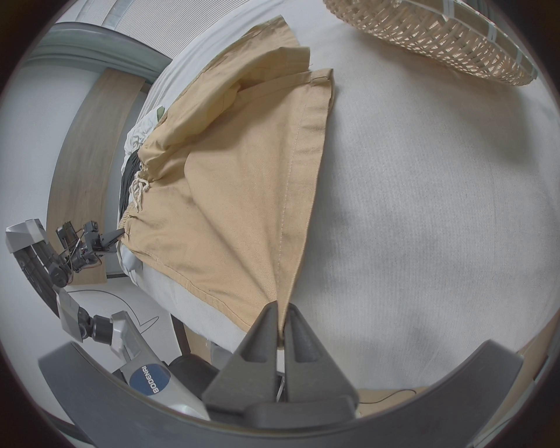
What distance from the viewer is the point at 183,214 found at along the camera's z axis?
199 mm

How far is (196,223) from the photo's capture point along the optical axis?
0.606 feet

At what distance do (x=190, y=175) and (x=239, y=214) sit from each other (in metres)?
0.10

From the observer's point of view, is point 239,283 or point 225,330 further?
point 225,330

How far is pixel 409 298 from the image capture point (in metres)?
0.08

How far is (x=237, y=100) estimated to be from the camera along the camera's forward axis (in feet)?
0.51

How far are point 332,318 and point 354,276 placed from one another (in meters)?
0.04

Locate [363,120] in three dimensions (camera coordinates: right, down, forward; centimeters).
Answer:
(6.8, -8.4, 9.7)

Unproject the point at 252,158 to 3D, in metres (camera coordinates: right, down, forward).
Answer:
(-0.027, -0.067, 0.144)

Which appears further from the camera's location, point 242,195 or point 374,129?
point 242,195

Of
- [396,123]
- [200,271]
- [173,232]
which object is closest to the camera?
[396,123]

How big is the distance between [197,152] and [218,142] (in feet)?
0.12

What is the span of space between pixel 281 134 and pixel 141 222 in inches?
13.22

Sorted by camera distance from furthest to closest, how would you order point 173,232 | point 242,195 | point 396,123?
point 173,232 → point 242,195 → point 396,123

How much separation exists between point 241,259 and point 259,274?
0.02 metres

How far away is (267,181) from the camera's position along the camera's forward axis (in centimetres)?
13.3

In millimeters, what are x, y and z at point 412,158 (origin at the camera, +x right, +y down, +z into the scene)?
(96, -48, 81)

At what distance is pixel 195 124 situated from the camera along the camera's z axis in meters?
0.16

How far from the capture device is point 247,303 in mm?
136

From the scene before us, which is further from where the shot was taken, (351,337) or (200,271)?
(200,271)

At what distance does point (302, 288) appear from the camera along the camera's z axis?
0.12 m

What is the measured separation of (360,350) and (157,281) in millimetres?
410

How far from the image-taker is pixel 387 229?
0.303 feet
